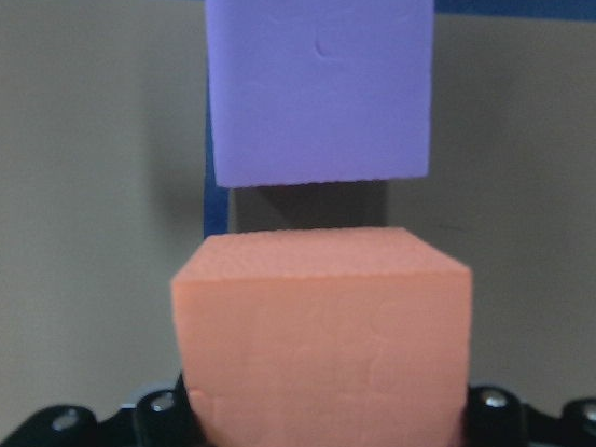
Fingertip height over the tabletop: 55 millimeters
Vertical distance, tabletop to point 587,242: 0 millimeters
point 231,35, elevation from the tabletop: 65 millimeters
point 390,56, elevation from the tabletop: 64 millimeters
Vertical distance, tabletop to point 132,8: 0 millimeters
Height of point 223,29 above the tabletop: 65 millimeters
